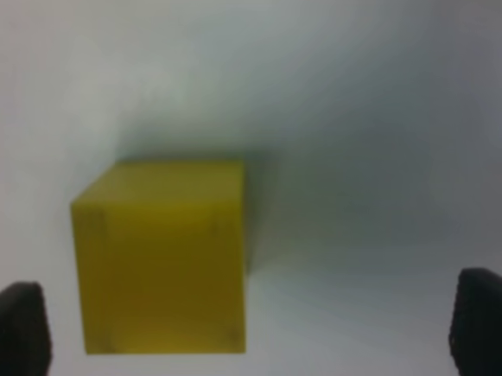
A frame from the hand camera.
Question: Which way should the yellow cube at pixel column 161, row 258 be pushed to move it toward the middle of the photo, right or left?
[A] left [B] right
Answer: B

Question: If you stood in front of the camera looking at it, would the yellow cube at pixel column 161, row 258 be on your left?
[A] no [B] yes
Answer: A

